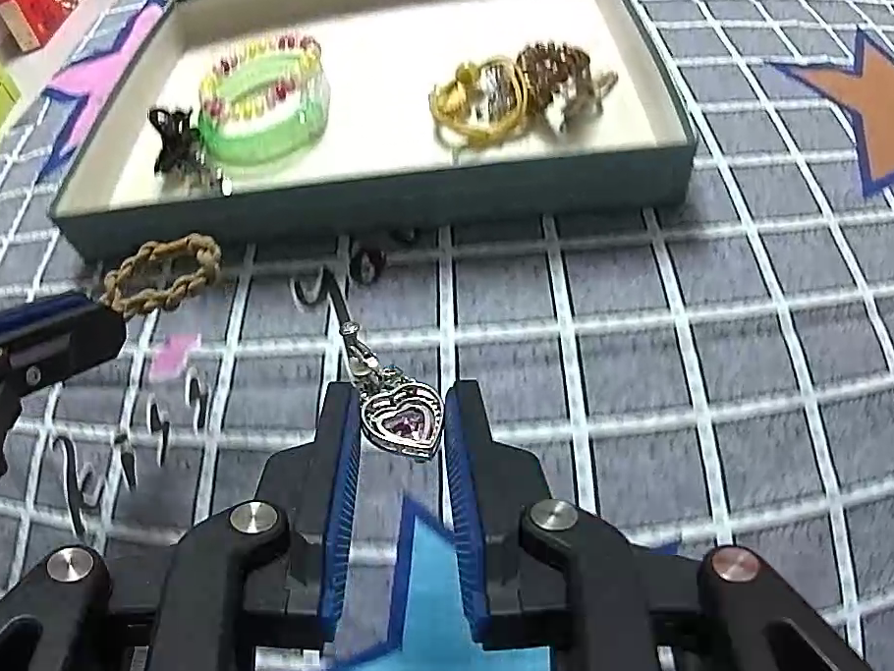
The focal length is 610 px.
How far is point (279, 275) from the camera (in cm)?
25.4
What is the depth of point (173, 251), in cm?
19.3
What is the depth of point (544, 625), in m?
0.06
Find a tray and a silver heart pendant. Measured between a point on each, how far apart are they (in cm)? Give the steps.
Tray: pixel (394, 16), depth ≈ 36.8 cm
Silver heart pendant: pixel (400, 419), depth ≈ 13.2 cm
Offset across the image ≈ 18.9 cm
Depth offset = 36.8 - 13.2 = 23.6 cm
Straight-line distance = sqrt(offset across the image^2 + depth offset^2) = sqrt(18.9^2 + 23.6^2) = 30.2 cm
